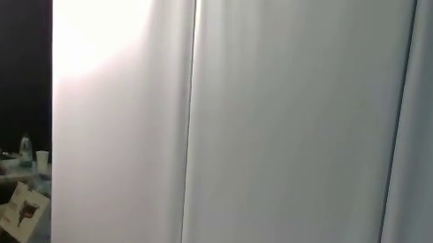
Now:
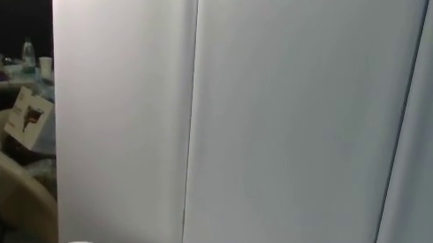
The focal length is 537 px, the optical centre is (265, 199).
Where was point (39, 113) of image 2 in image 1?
[34, 208]
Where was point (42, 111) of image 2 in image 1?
[38, 206]
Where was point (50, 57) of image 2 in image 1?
[47, 152]
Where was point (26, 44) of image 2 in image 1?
[24, 139]
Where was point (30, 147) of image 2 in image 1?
[24, 242]
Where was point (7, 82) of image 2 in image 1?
[3, 176]
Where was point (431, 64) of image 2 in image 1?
[407, 172]
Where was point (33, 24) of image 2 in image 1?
[31, 121]
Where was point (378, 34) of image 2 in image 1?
[357, 145]
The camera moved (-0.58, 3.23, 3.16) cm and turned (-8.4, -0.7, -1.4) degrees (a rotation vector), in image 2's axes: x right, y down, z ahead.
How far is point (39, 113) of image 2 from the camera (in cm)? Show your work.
Same point in image 1: (34, 208)
Lens distortion: small
Corrected for the turn = (34, 208) rotated by (8.4, 0.7, 1.4) degrees = (40, 123)
Parallax in y = 123 − 113 = 10 px
Pixels from centre = 123 − 199 = -76 px
Depth = (focal length × move down − pixels from centre × move ahead) / parallax = (537 × 3.23 − (-76) × 3.16) / 10 = (1734.51 − (-240.16)) / 10 = 1974.67 / 10 = 197.5 cm
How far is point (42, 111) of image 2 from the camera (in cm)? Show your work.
Same point in image 1: (38, 206)
Lens distortion: small
Corrected for the turn = (38, 206) rotated by (8.4, 0.7, 1.4) degrees = (44, 121)
Parallax in y = 121 − 111 = 10 px
Pixels from centre = 121 − 199 = -78 px
Depth = (focal length × move down − pixels from centre × move ahead) / parallax = (537 × 3.23 − (-78) × 3.16) / 10 = (1734.51 − (-246.48)) / 10 = 1980.99 / 10 = 198.1 cm
